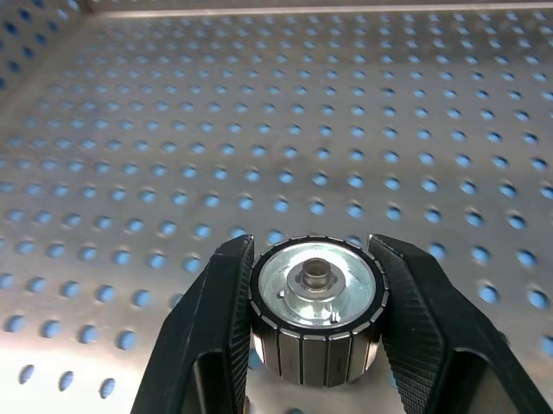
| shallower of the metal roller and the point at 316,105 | metal roller |
